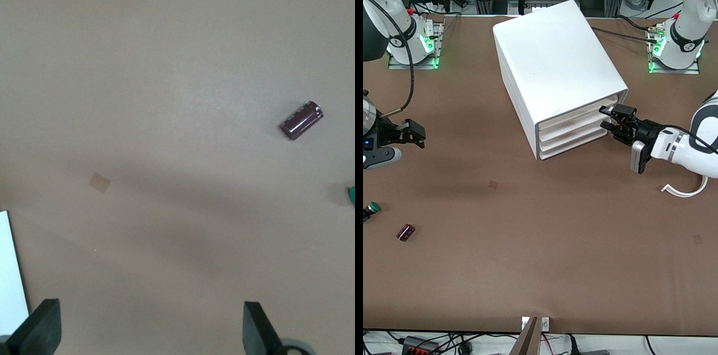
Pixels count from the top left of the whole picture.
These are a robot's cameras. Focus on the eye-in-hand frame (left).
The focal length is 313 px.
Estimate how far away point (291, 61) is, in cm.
44.0
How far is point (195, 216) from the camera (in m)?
0.498
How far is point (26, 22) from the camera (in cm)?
47.4
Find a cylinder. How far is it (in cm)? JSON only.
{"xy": [302, 121], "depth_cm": 42.8}
